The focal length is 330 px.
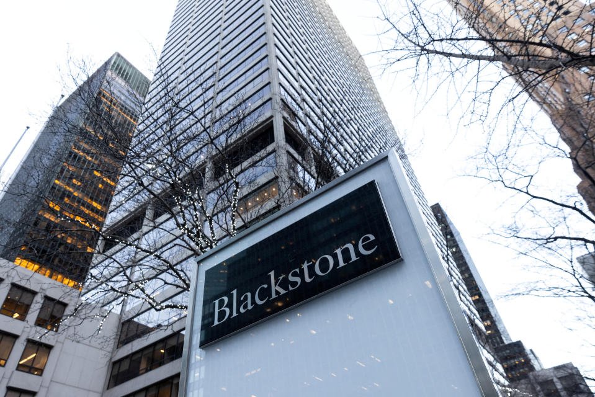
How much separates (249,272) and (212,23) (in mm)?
52044

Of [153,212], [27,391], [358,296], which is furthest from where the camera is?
[27,391]

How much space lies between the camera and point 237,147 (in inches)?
510

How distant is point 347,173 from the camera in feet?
12.3

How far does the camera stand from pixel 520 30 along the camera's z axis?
15.7 ft

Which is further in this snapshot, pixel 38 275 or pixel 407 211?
pixel 38 275

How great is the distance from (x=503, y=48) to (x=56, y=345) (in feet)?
91.9

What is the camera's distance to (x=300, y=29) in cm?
4631

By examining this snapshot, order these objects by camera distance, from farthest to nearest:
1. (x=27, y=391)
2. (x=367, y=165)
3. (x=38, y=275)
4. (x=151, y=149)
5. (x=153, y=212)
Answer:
1. (x=38, y=275)
2. (x=27, y=391)
3. (x=153, y=212)
4. (x=151, y=149)
5. (x=367, y=165)

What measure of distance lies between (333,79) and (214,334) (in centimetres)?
4856

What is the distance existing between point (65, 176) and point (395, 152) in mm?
9427

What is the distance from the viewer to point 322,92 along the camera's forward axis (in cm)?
3931

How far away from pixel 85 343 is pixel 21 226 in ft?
58.2

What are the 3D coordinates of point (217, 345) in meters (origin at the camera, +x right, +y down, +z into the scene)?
(-0.93, 1.71, 3.83)

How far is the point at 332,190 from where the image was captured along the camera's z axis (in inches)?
150

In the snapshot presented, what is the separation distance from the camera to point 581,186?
13883 mm

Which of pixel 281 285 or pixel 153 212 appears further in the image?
pixel 153 212

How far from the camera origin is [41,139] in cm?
4284

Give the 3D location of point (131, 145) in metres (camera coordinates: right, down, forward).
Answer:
(-5.28, -1.68, 10.45)

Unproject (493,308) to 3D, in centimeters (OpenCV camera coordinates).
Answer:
(1112, 625, 1869)

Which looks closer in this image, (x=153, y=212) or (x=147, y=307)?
(x=153, y=212)

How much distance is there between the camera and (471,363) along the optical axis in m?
2.30

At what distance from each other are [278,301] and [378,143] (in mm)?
52457
